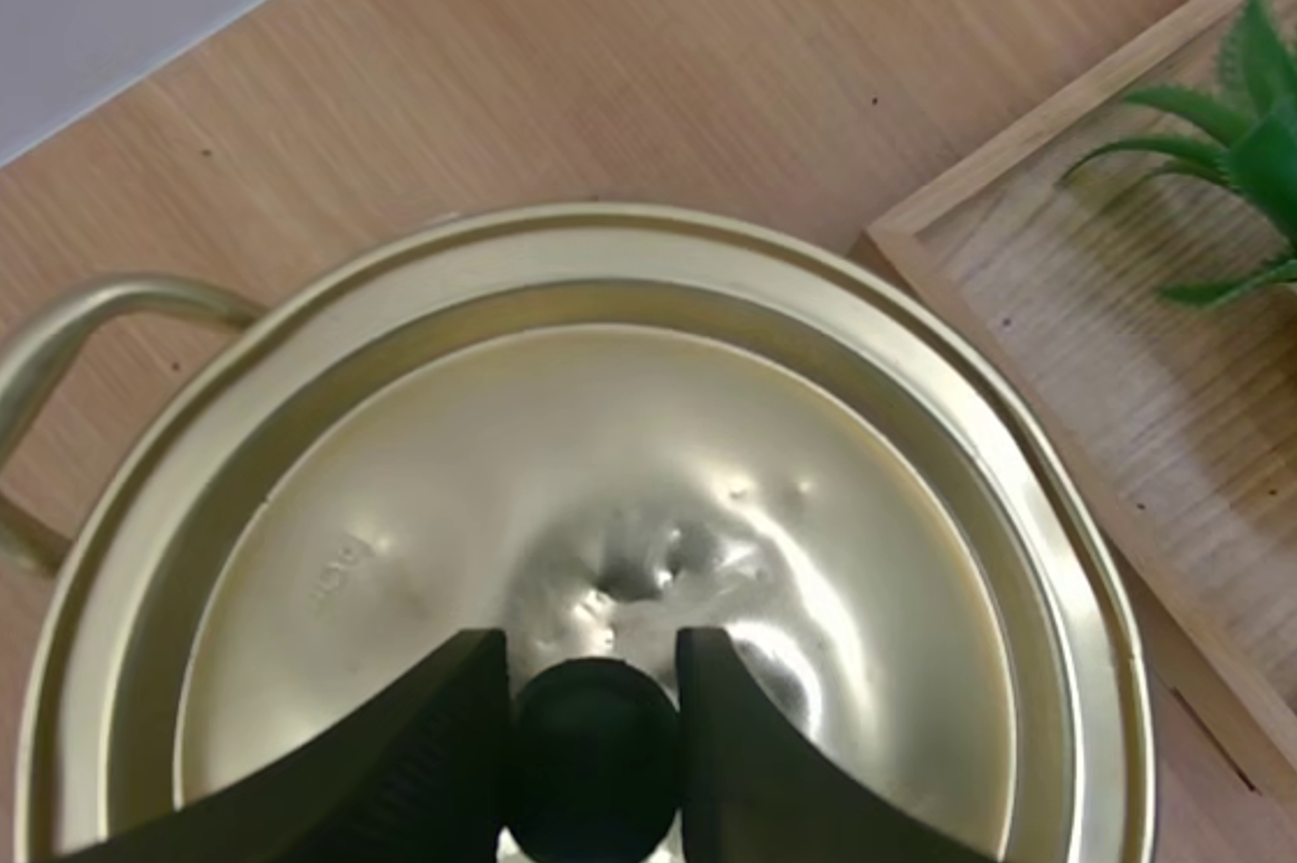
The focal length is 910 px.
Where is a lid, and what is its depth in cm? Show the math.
Location: (571, 428)
Endpoints: (96, 509), (1126, 610)
Apparent span = sqrt((1126 - 96)**2 + (610 - 509)**2) = 1035 px
True span ~ 16.6 cm
Distance from the camera = focal length * true span / apparent span = 910 * 16.6 / 1035 = 14.6 cm
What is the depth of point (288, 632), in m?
0.15
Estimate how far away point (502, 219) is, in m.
0.15
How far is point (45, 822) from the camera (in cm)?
13.6
